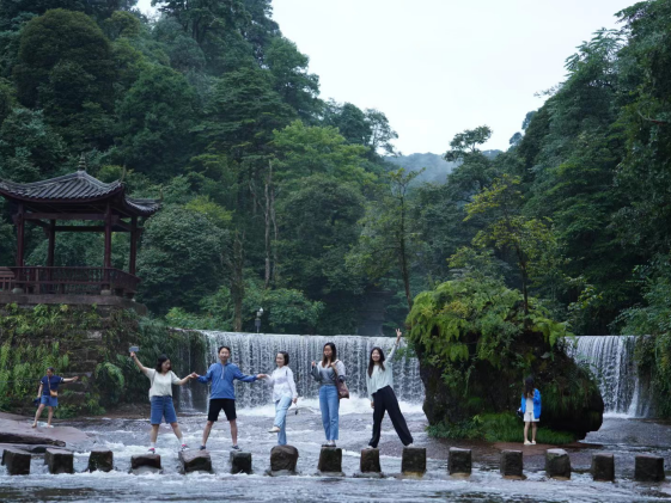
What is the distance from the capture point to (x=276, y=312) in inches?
1693

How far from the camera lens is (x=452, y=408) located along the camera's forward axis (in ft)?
54.6

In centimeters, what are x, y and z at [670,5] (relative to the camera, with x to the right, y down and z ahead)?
(719, -529, 1766)

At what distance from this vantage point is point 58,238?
38.2 metres

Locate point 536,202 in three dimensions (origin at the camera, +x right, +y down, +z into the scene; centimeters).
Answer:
(969, -236, 3958)

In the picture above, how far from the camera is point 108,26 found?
59447mm

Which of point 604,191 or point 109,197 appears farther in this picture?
point 604,191

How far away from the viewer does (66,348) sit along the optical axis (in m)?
22.2

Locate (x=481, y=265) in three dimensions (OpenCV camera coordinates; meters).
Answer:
(6.50, 0.64, 36.57)

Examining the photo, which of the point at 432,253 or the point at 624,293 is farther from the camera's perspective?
the point at 432,253

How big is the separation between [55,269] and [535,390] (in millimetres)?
14648

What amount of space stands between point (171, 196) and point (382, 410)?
3574cm

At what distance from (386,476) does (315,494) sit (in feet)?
6.47

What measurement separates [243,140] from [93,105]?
9563 millimetres

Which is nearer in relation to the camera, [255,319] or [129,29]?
[255,319]

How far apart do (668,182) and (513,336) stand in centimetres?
474

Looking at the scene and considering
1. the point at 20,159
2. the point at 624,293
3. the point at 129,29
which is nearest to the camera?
the point at 624,293

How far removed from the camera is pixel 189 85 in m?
55.0

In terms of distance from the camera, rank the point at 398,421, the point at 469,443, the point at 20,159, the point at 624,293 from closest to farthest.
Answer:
the point at 398,421, the point at 469,443, the point at 624,293, the point at 20,159

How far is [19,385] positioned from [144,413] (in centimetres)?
334

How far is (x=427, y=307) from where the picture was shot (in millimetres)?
16850

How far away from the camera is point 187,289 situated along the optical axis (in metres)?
42.1

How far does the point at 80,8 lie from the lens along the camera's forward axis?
5643 centimetres
